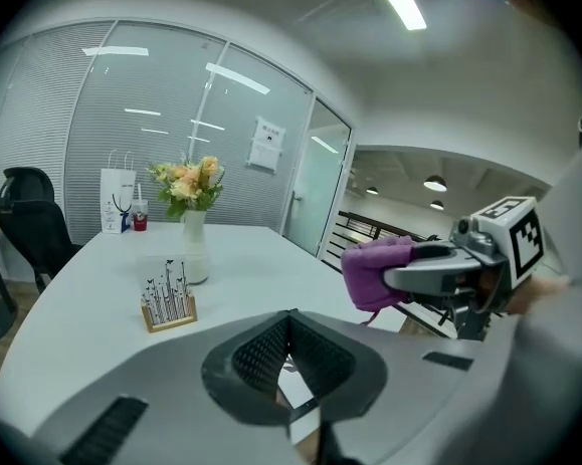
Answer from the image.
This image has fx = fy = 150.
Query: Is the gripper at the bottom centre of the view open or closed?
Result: It looks partly open
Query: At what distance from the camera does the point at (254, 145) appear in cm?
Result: ~123.7 centimetres
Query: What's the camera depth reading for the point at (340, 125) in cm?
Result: ~192.2 centimetres
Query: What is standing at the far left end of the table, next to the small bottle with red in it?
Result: A white paper bag
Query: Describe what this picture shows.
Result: A wide-angle view of a white office table with a vase of flowers, a paper bag and a small decorative stand on it, while a second gripper at the right holds something purple.
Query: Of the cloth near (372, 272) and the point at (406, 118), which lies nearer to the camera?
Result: the cloth near (372, 272)
